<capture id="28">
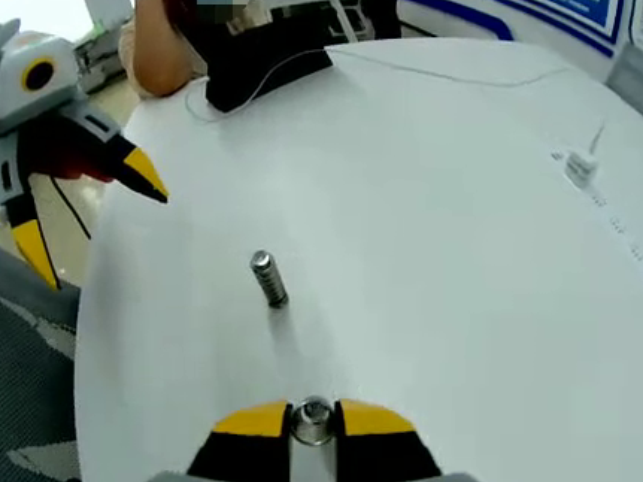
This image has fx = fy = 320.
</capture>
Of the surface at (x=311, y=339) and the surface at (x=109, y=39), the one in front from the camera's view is the surface at (x=311, y=339).
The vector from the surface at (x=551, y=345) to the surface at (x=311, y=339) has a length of 190 millimeters.
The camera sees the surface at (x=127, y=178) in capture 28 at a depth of 202 millimeters.
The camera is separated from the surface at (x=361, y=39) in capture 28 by 1952 millimeters.
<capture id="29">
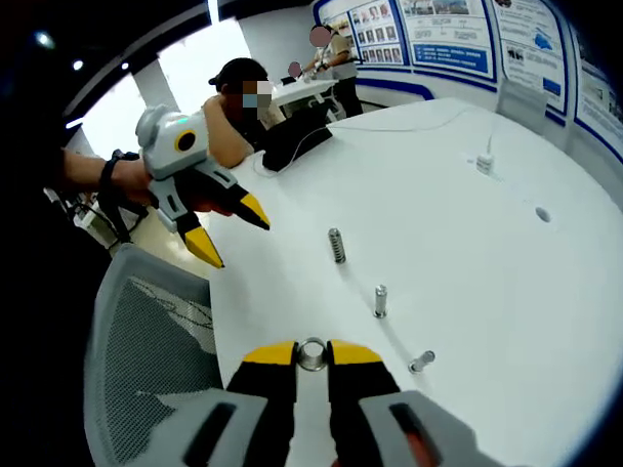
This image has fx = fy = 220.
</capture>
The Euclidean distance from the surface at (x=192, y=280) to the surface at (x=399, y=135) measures 604 millimeters.
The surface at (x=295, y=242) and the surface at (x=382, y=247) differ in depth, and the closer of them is the surface at (x=382, y=247).
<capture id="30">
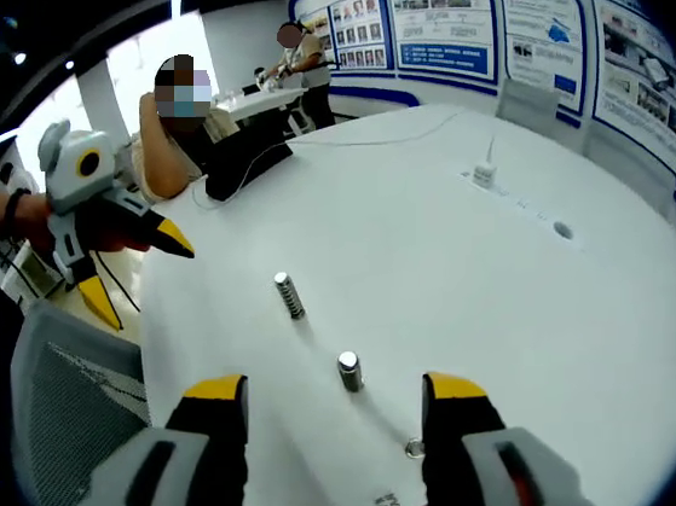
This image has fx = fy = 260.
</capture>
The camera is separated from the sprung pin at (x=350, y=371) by 156 millimeters.
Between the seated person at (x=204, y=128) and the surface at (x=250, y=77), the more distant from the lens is the surface at (x=250, y=77).
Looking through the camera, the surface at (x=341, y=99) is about 3267 millimeters away.
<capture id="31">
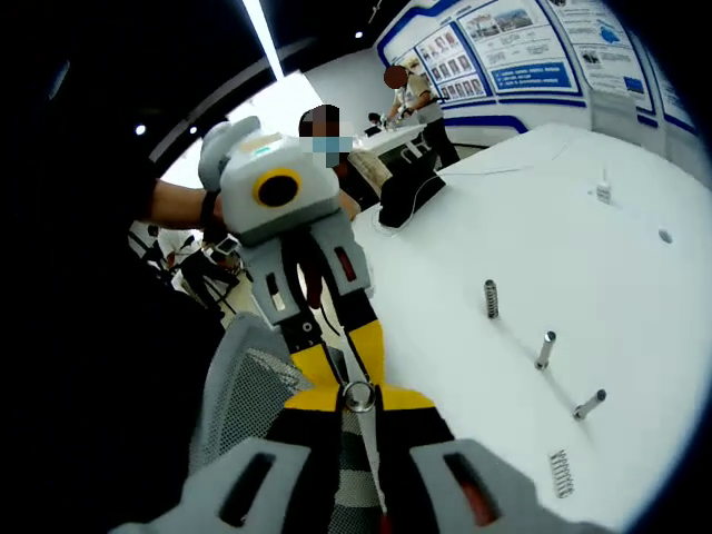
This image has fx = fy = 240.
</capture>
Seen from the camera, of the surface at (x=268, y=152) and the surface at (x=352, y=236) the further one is the surface at (x=352, y=236).
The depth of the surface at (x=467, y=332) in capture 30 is 213 millimeters.
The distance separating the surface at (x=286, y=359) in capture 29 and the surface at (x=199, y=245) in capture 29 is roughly 149 millimeters.
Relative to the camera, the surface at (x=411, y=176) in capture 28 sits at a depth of 309 millimeters.
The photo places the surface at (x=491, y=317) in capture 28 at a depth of 210 millimeters.
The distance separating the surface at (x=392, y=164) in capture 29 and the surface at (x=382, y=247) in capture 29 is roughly 232 millimeters.
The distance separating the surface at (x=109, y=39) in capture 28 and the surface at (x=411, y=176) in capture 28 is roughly 4593 millimeters.
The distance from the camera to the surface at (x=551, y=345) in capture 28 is 188 millimeters.
